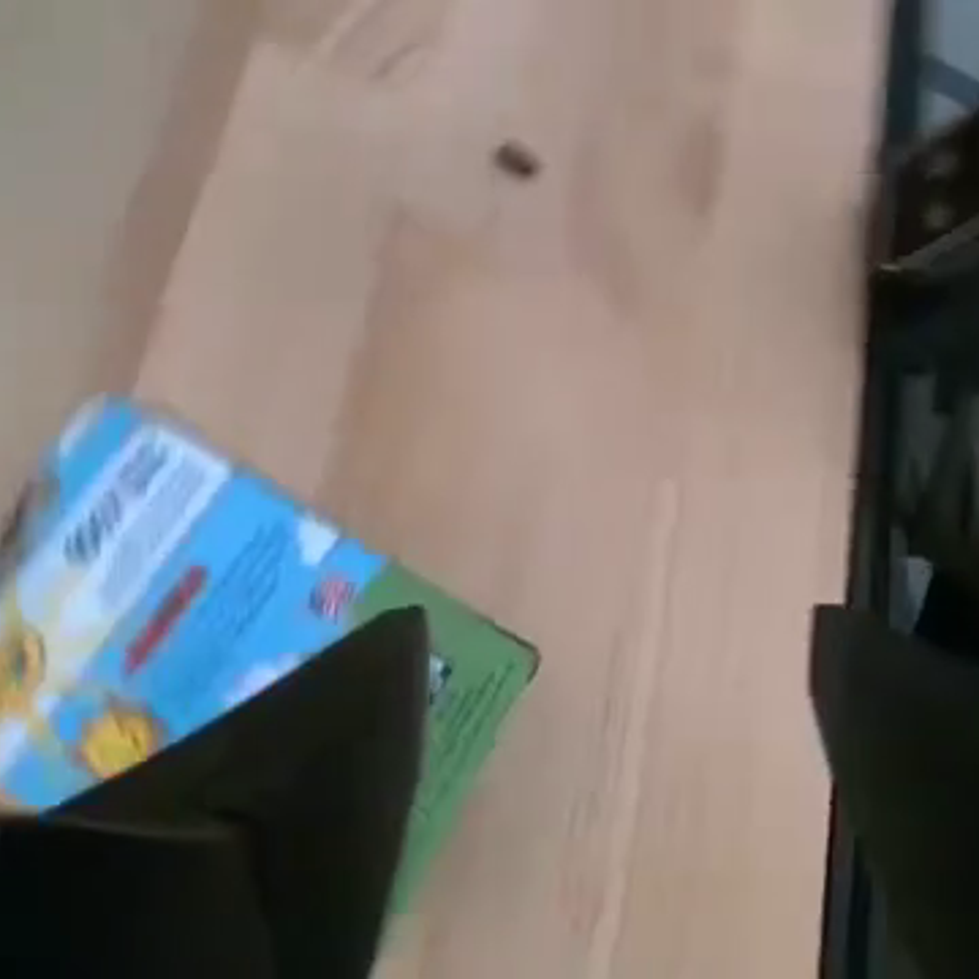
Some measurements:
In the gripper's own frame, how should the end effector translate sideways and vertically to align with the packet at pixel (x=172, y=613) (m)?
left by 0.083 meters, then down by 0.024 meters
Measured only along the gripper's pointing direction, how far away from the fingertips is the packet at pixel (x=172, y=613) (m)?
0.055 meters
